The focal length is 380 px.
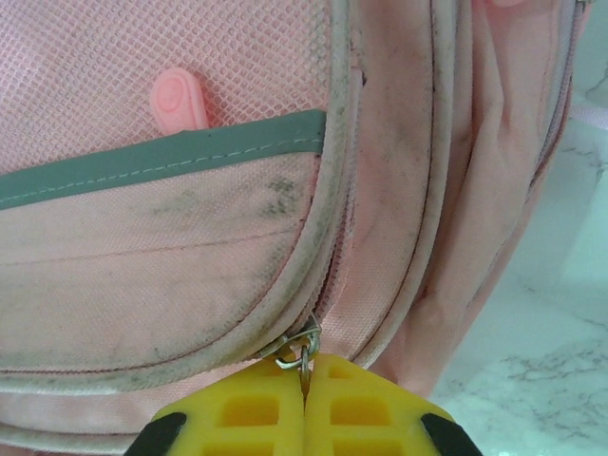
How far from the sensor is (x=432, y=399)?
18.7cm

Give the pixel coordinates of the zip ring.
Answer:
(299, 354)

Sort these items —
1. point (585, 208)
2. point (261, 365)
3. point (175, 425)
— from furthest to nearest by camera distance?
1. point (585, 208)
2. point (261, 365)
3. point (175, 425)

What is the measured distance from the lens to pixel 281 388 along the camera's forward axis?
0.073m

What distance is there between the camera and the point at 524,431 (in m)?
0.177

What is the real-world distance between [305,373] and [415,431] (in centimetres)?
2.7

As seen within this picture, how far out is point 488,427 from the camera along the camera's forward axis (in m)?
0.180

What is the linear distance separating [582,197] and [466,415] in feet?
0.385

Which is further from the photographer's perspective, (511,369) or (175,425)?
(511,369)

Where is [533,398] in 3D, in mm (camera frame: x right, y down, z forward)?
(109, 80, 176)

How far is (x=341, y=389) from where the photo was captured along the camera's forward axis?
0.073 metres

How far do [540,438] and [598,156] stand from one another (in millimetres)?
135

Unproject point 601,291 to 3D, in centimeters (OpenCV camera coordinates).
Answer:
(13.6, 2.7, 16.9)

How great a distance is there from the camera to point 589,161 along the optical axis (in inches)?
6.70

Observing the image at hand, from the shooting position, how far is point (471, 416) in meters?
0.181

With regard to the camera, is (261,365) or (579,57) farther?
(579,57)

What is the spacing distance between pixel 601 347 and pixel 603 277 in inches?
1.25

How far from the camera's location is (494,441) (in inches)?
7.06
